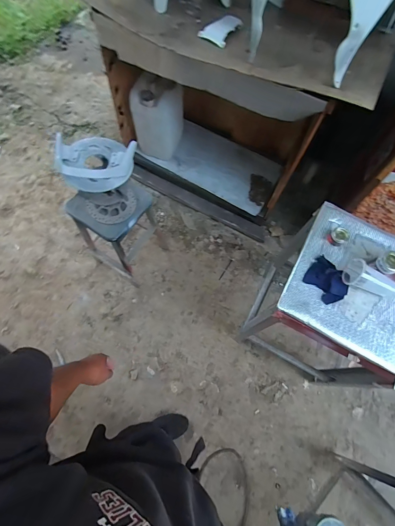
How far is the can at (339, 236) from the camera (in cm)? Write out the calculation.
Endpoints: (328, 236), (349, 236)
Real span ≈ 7.6 cm
Apparent span = 349 − 328 = 21 px
Focal length ≈ 280 px
Depth = focal length × real span / apparent span = 280 × 7.6 / 21 = 101.3 cm
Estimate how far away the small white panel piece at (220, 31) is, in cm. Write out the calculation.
Endpoints: (231, 15), (209, 42)
Real span ≈ 13.0 cm
Apparent span = √((231 − 209)² + (42 − 15)²) = 35 px
Depth = focal length × real span / apparent span = 280 × 13.0 / 35 = 104.0 cm
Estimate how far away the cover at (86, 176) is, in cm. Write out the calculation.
Endpoints: (54, 163), (133, 163)
Real span ≈ 27.2 cm
Apparent span = 133 − 54 = 79 px
Depth = focal length × real span / apparent span = 280 × 27.2 / 79 = 96.4 cm
